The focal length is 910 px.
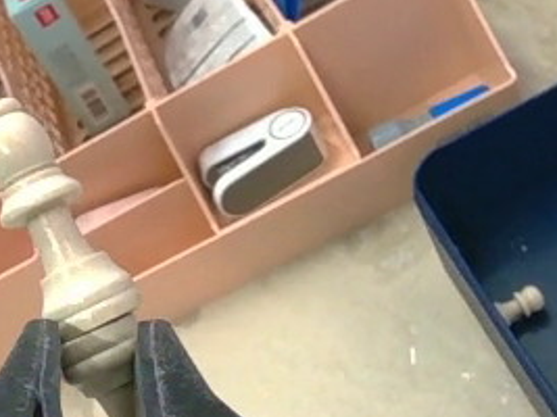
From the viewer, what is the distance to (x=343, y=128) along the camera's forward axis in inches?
18.40

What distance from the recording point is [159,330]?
13.6 centimetres

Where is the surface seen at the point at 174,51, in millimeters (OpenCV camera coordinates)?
(-74, -108, 626)

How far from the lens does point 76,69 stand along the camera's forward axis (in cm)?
58.4

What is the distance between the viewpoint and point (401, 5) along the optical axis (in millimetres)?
480

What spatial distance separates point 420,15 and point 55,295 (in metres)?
0.375

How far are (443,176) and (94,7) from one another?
1.132ft

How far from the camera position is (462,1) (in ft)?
1.554

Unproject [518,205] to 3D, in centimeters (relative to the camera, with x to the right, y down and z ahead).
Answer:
(11.1, -0.1, 46.3)

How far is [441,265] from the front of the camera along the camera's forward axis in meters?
0.460

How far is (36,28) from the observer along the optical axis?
21.81 inches

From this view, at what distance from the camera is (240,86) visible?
484 millimetres

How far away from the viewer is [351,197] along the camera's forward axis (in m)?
0.476

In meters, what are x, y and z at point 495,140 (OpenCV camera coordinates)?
(0.094, -0.030, 0.435)

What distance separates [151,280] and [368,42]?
16.6 cm

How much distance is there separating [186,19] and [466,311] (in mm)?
303
